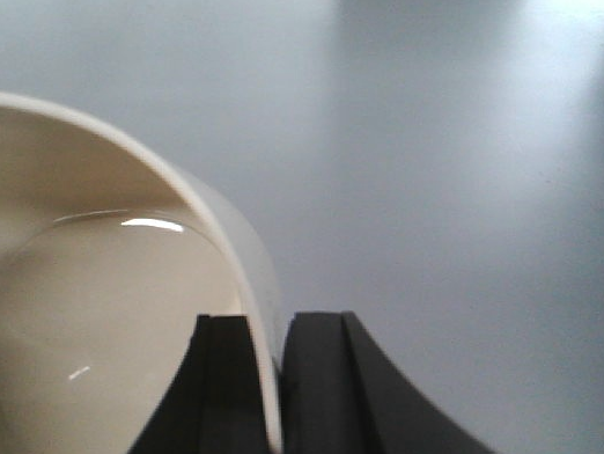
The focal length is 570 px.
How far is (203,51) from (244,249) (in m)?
1.95

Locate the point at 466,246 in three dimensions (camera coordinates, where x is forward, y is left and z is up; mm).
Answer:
(1334, -374, -42)

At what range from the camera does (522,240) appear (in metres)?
1.34

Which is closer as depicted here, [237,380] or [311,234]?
[237,380]

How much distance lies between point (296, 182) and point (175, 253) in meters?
1.34

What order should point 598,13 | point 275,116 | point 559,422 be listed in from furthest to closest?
point 598,13 > point 275,116 > point 559,422

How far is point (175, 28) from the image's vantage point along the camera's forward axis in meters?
2.06

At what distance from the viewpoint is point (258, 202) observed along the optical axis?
1465 millimetres

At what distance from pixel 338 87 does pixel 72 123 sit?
1.69 meters

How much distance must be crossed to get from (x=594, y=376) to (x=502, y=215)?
410 millimetres

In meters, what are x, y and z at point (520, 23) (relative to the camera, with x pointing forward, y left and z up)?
(1.917, -0.720, 0.675)

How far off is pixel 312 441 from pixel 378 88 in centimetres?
173.3

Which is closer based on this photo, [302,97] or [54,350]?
[54,350]

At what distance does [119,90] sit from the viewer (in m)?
1.82

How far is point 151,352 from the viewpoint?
6.61 inches

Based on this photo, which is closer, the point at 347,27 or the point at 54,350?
the point at 54,350

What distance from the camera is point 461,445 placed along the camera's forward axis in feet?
0.25

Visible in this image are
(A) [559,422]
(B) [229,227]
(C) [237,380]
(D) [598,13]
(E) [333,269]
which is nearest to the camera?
(C) [237,380]

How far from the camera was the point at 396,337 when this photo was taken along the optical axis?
1192mm

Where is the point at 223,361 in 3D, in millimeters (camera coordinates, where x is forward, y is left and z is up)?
(101, 14, -23)

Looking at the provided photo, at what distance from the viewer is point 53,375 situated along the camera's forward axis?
0.547 ft

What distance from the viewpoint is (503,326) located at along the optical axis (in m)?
1.20

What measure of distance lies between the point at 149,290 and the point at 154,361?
0.068ft
